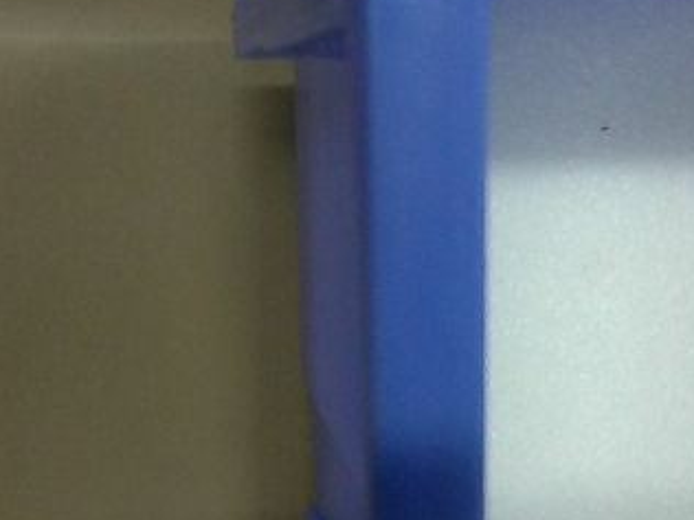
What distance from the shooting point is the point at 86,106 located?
0.245 meters

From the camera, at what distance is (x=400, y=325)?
0.322 feet

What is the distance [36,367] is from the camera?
0.251 metres

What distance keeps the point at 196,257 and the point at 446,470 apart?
0.160 m

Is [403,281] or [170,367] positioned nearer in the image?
[403,281]

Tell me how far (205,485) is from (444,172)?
0.603 feet

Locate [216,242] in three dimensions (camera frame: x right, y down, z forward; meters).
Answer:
(-0.033, -0.004, 0.253)

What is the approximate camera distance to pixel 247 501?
0.263m

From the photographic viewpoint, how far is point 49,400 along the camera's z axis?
25.3 cm

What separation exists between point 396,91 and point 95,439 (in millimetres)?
186

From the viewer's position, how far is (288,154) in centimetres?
25.2

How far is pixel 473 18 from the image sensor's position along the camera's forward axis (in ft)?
0.309

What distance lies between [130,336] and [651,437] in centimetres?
14.0

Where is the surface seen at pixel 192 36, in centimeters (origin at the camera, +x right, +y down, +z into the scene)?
(-3.7, -5.4, 24.6)

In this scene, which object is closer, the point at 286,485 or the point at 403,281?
the point at 403,281

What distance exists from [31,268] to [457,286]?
17.4 centimetres

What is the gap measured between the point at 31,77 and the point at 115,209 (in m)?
0.037

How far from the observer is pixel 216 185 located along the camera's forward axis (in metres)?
0.251

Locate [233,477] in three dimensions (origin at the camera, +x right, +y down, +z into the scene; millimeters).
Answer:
(-29, 56, 262)

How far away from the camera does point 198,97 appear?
0.248m

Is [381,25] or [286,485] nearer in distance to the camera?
[381,25]
